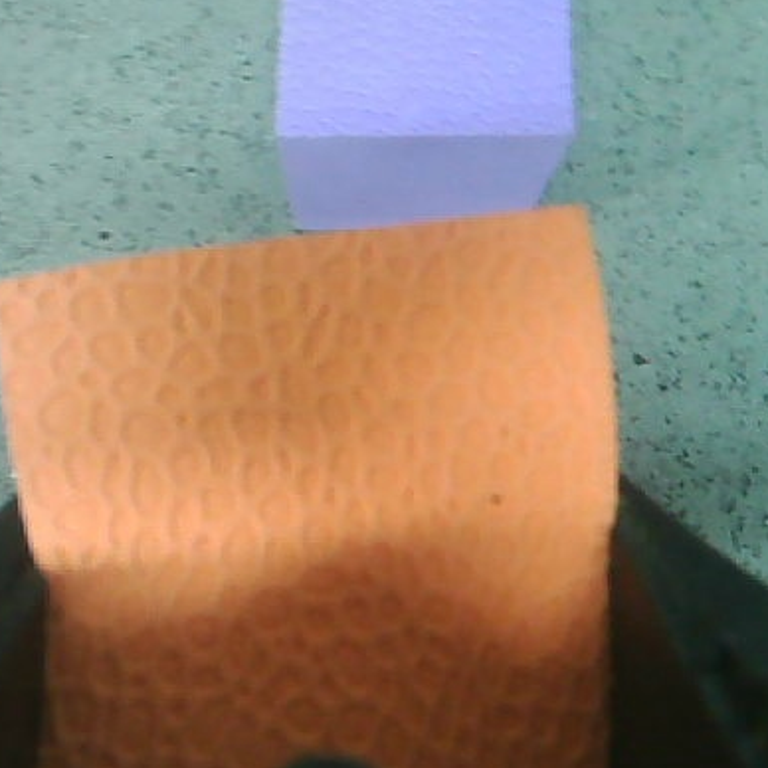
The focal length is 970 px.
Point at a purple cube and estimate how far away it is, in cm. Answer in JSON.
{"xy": [426, 70], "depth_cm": 19.9}
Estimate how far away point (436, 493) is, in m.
0.094
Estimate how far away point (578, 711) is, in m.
0.095
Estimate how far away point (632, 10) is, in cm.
26.7
